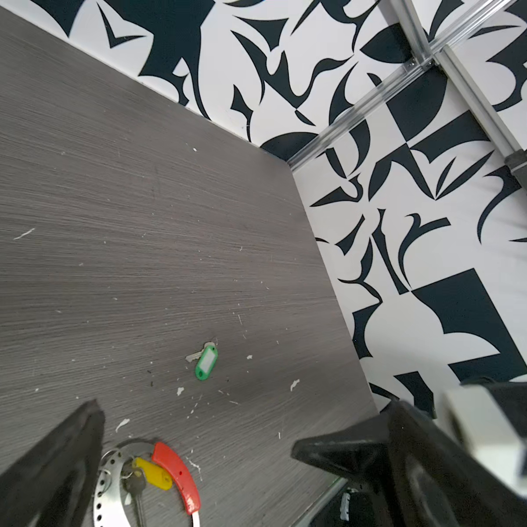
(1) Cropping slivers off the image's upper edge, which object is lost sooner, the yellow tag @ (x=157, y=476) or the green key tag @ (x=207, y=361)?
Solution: the green key tag
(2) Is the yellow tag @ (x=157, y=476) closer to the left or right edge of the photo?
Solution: left
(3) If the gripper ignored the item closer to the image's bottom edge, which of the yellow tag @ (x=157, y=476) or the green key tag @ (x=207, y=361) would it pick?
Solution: the green key tag
